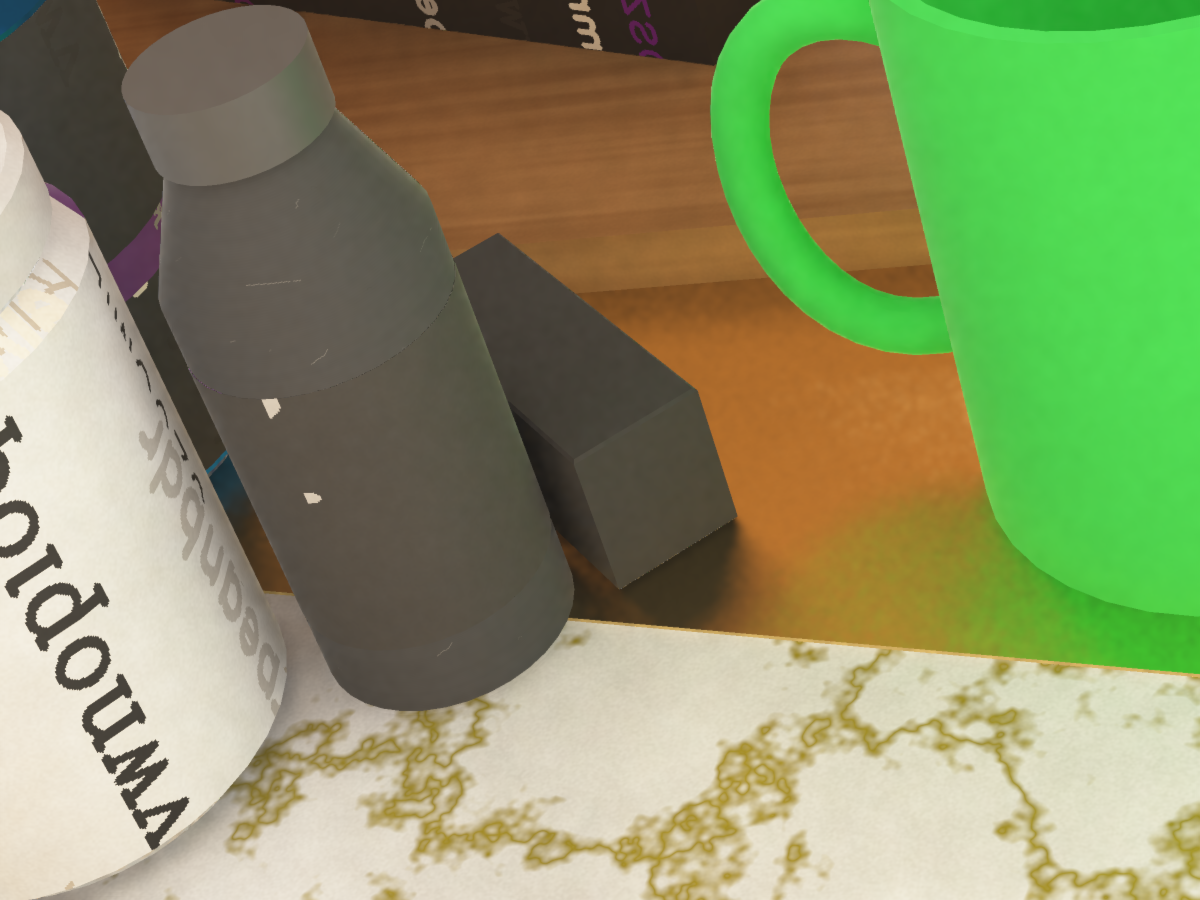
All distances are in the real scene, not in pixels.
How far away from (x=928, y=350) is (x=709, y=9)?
0.445ft

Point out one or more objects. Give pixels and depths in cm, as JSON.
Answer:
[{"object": "mug", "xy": [1025, 255], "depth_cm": 38.9}]

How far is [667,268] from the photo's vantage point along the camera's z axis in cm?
53.1

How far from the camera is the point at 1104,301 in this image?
0.387 meters

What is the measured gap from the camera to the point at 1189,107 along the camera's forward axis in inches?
14.22

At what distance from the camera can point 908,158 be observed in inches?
16.16

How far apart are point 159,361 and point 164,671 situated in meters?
0.093

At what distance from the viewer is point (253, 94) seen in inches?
15.37

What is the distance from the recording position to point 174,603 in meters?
0.428

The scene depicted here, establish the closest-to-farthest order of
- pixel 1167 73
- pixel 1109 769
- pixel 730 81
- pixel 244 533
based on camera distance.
pixel 1167 73 < pixel 1109 769 < pixel 730 81 < pixel 244 533

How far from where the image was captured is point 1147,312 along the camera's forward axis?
38.5 centimetres

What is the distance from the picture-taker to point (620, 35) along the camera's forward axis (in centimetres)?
57.9

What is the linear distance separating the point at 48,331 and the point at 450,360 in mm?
65

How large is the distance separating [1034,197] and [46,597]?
0.532ft

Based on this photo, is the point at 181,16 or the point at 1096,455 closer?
the point at 1096,455

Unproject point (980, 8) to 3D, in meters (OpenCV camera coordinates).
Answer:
(0.063, -0.073, 0.434)

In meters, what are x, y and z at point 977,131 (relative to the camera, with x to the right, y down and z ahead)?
(0.054, -0.046, 0.379)

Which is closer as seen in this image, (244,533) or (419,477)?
(419,477)
